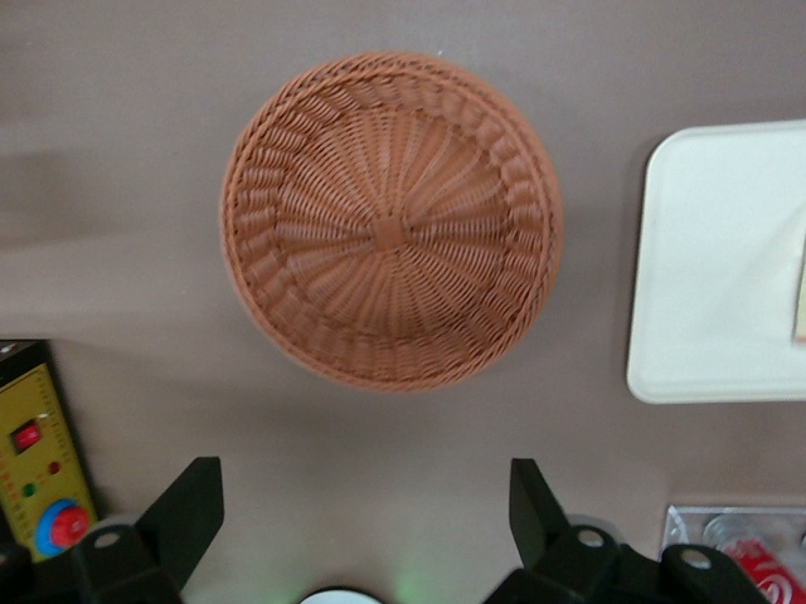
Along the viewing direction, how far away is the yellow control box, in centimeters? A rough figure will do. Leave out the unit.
53
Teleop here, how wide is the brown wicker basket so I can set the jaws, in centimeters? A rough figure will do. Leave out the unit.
28
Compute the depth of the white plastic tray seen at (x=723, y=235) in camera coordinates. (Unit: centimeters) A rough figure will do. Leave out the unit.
45
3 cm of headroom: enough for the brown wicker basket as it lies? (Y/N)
N
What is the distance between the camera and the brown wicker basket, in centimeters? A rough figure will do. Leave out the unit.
45
